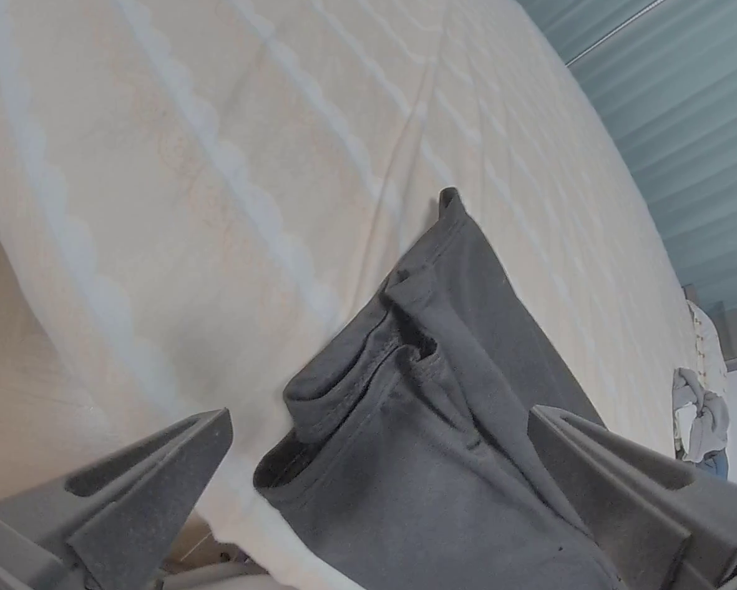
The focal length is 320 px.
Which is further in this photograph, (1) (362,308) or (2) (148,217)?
(1) (362,308)

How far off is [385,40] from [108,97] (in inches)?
9.55

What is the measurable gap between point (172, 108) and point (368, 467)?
0.192 meters

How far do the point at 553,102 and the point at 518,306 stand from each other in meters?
0.558

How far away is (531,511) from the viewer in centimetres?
18.3

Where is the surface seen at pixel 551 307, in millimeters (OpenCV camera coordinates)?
(170, 14, 278)

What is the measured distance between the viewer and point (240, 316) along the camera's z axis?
0.130 m

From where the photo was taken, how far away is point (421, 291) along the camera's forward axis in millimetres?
168

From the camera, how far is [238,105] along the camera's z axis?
0.480 feet

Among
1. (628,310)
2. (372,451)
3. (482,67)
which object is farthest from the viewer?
(628,310)

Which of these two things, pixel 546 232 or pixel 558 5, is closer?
pixel 546 232

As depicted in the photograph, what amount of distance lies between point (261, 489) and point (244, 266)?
0.301 ft

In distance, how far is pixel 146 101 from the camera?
12.0 cm

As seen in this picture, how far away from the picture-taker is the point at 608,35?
90.4 centimetres

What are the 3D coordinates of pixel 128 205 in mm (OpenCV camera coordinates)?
(-99, -34, 111)

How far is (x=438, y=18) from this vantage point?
0.335 m

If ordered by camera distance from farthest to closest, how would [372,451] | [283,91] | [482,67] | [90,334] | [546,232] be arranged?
[482,67]
[546,232]
[283,91]
[372,451]
[90,334]

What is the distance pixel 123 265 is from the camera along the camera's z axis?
109 millimetres

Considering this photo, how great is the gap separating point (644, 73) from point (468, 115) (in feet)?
4.753

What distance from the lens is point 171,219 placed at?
4.75 inches

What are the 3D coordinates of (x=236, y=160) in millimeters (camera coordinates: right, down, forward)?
(-64, -63, 140)

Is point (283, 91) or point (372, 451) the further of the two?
point (283, 91)

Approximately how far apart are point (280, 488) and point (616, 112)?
1736 millimetres
